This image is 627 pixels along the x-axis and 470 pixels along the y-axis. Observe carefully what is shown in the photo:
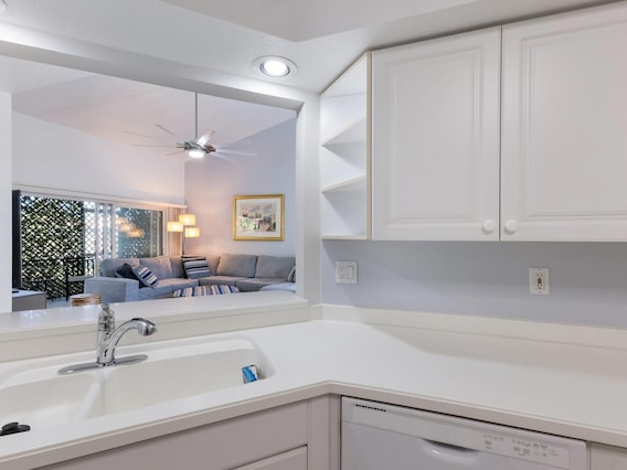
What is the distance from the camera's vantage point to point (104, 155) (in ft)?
18.9

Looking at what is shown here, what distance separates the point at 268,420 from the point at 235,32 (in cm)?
125

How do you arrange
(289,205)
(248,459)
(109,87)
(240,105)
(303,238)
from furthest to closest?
(289,205)
(240,105)
(109,87)
(303,238)
(248,459)

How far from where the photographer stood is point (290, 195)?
21.3 feet

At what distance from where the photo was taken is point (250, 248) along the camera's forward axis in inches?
270

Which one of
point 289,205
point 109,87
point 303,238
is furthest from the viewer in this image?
point 289,205

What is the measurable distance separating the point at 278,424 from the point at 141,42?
1.37 m

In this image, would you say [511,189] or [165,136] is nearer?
[511,189]

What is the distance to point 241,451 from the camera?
2.92 feet

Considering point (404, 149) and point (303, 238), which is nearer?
point (404, 149)

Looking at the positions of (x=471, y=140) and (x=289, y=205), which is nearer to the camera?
(x=471, y=140)

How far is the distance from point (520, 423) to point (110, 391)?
3.90ft

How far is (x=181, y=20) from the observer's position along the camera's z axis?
1.18 metres

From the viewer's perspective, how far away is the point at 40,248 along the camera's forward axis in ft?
16.4

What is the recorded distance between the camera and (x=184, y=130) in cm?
592

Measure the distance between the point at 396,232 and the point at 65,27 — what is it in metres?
1.35

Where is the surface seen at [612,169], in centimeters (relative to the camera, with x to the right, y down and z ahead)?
(87, -19, 99)

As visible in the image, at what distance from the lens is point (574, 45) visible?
1.03 m

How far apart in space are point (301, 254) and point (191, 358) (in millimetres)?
685

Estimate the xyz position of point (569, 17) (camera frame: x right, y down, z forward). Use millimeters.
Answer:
(776, -662, 1040)

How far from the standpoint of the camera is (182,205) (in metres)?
7.42

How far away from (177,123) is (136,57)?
451 cm

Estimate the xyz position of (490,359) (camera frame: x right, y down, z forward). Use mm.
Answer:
(594, 416, 1155)
